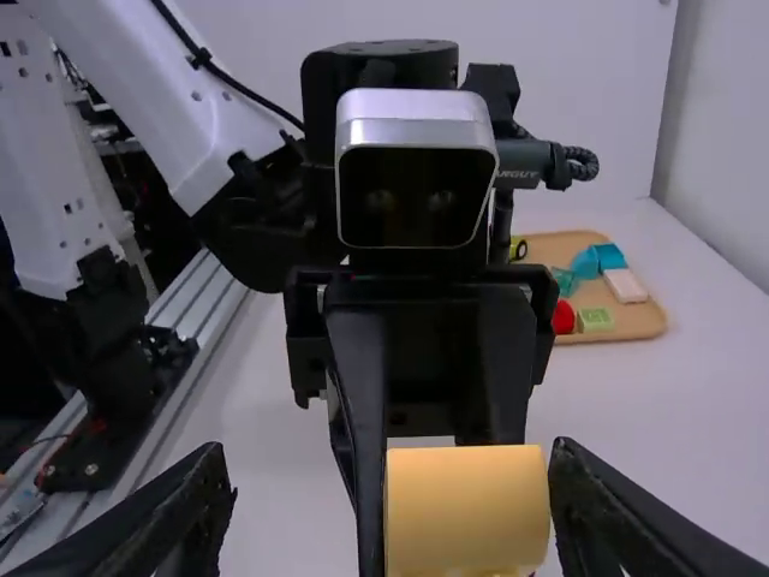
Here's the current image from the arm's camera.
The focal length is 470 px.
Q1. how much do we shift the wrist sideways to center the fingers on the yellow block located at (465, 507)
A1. 0.015 meters right.

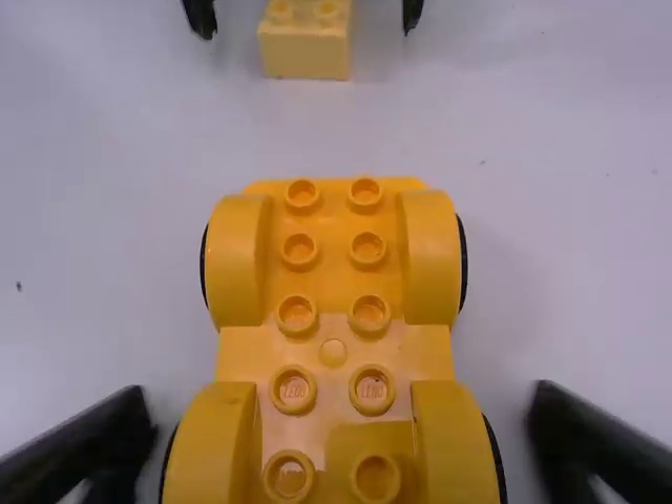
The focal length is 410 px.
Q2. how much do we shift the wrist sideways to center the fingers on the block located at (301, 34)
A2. 0.013 meters left.

